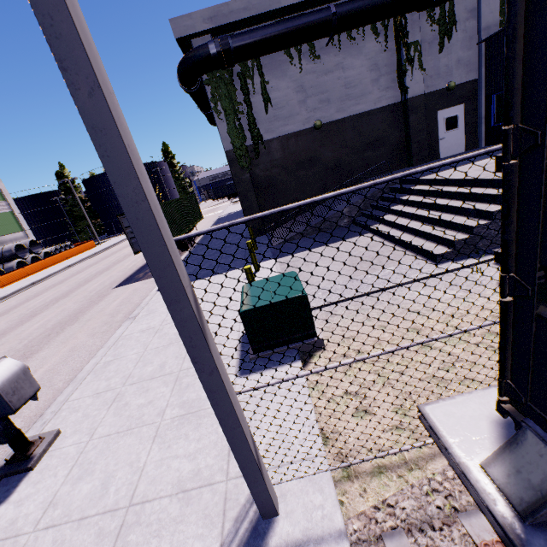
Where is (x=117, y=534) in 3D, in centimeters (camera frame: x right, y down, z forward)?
(-176, 295, 309)

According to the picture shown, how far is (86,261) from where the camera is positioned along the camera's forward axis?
29922 mm

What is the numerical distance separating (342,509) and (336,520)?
224 millimetres

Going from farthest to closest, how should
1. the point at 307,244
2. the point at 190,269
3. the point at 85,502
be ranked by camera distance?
the point at 190,269, the point at 307,244, the point at 85,502

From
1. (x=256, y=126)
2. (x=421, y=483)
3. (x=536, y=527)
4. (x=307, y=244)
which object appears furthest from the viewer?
(x=256, y=126)

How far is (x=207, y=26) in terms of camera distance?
12414 mm

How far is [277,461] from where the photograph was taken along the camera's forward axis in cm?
338

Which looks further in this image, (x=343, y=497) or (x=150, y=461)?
(x=150, y=461)

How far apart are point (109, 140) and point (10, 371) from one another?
448 cm

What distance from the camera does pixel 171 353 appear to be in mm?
6465

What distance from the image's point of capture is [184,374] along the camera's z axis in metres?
5.55

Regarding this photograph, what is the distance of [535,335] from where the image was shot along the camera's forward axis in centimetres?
139

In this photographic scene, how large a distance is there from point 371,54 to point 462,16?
4641mm

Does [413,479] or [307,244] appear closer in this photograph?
[413,479]

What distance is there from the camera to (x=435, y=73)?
14312mm

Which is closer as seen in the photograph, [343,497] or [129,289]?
[343,497]

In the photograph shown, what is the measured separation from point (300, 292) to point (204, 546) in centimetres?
359

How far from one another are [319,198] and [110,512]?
173 inches

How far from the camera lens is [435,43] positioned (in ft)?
45.5

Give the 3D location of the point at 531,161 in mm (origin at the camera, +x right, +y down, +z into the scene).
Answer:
(1092, -473, 1159)

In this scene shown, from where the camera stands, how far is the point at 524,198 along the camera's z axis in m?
1.23

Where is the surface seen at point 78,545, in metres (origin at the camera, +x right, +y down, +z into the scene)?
(-2.21, 3.08, 3.10)

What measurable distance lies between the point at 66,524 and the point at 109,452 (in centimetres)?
91
